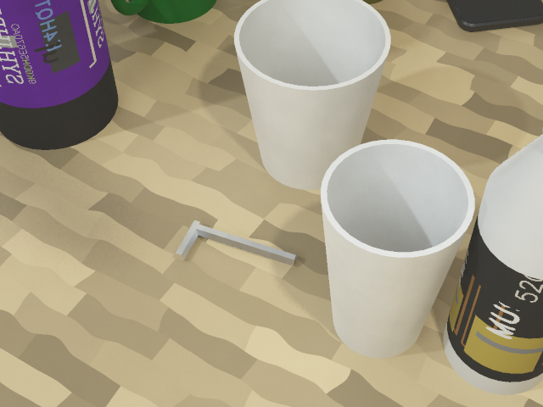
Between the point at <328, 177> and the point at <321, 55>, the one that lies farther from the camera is the point at <321, 55>.
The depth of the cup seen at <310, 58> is fifty-five centimetres.
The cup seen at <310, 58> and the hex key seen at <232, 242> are thirteen centimetres apart.
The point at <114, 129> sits fifty-nine centimetres from the camera.
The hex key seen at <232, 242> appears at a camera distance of fifty-two centimetres.
